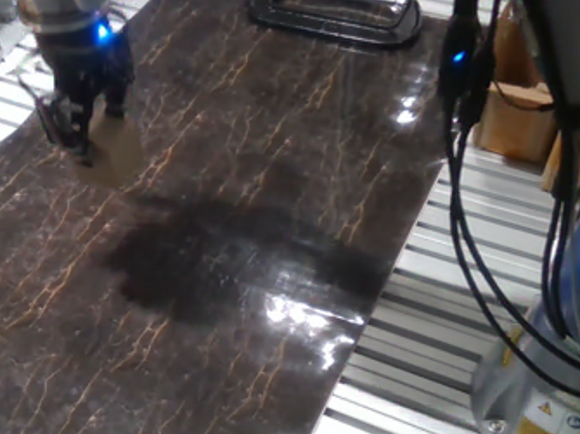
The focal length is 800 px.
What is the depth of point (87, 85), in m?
0.814
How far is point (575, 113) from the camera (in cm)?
51.2
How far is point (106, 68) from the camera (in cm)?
83.2
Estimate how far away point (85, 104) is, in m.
0.823
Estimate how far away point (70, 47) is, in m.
0.767
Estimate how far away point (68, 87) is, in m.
0.800
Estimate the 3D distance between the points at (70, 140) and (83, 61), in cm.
8.6
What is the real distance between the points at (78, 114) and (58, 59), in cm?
6.8
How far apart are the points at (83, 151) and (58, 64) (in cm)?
10.7
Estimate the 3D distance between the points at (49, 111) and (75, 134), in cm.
5.1
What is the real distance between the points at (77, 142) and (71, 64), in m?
0.093
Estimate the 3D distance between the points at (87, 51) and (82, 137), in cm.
10.0
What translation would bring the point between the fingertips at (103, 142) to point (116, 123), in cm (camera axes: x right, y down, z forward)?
1.3, -2.5, 1.6
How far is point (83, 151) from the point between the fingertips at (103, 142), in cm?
4.6
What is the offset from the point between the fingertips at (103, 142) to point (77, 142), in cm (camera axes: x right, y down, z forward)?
-1.8, 0.9, -5.6
